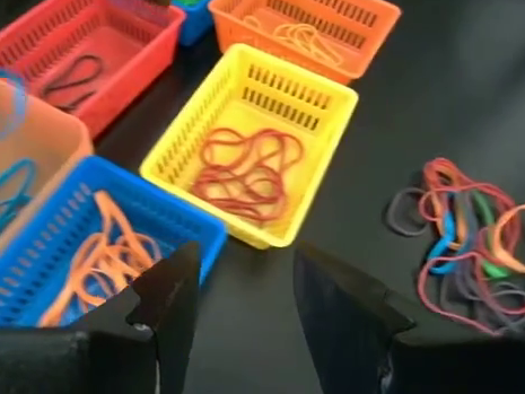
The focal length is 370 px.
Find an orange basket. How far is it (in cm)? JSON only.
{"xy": [307, 23], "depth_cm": 40.0}
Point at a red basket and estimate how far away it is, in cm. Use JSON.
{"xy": [87, 49], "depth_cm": 37.5}
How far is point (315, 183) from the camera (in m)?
0.253
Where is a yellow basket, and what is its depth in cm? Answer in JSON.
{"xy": [251, 147], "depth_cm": 32.9}
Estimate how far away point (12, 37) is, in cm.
31.4
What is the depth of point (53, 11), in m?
0.335
